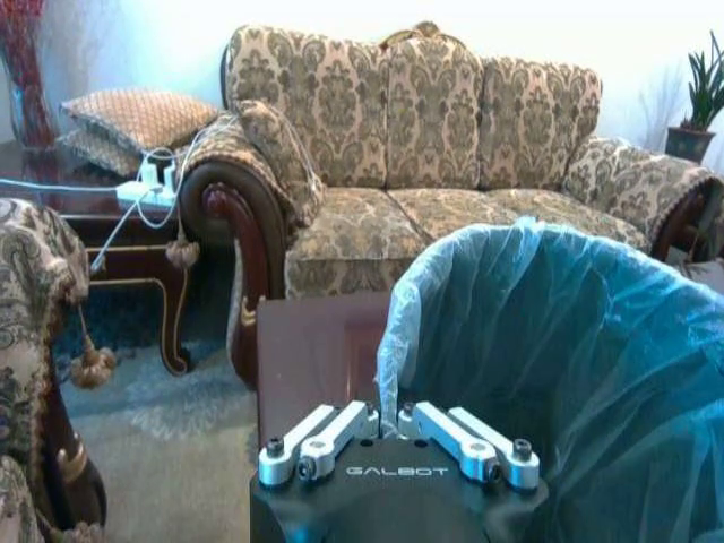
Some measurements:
Q1. In this picture, how far from the camera is point x=389, y=275?
Options: 128 cm | 65 cm
A1. 128 cm

Q2. Depth check: which is nearer the camera, point x=412, y=422 or point x=157, y=44?
Options: point x=157, y=44 | point x=412, y=422
A2. point x=412, y=422

Q3. At what distance from the camera does point x=308, y=66 appear?
Options: 163 cm | 298 cm
A3. 163 cm

Q4. Estimate how far from the lens point x=205, y=371 is.
Options: 255 cm | 80 cm | 45 cm | 142 cm
A4. 142 cm

Q5. Give me the depth of point x=503, y=275.
Options: 51 cm | 28 cm
A5. 28 cm

